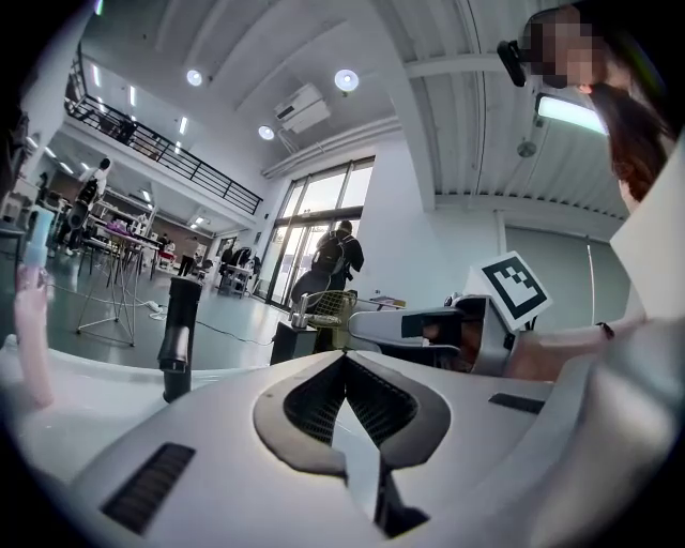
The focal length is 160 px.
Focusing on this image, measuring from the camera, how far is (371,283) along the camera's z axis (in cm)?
255.5

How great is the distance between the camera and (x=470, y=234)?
6.385 ft

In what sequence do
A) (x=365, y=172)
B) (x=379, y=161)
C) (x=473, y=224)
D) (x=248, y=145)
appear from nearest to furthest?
(x=473, y=224), (x=379, y=161), (x=365, y=172), (x=248, y=145)

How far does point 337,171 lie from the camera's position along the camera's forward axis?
4274 mm

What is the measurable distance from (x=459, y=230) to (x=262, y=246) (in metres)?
5.136

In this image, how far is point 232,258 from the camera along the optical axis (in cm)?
433.7

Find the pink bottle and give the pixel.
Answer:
(28, 344)

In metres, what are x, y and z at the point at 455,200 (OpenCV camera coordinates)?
(1.722, -1.101, 2.099)

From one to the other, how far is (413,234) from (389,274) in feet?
2.416

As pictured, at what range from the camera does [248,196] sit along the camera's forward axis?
204.32 inches

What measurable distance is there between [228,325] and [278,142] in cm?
602.4

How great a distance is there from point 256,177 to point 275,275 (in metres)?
4.136

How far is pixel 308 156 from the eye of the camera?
4360 millimetres

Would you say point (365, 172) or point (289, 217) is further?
point (289, 217)

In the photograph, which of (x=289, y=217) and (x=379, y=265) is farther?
(x=289, y=217)

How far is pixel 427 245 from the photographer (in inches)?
88.22

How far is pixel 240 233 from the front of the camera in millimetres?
5758

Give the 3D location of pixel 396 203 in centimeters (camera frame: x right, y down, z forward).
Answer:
(93.3, -120.6, 267.7)
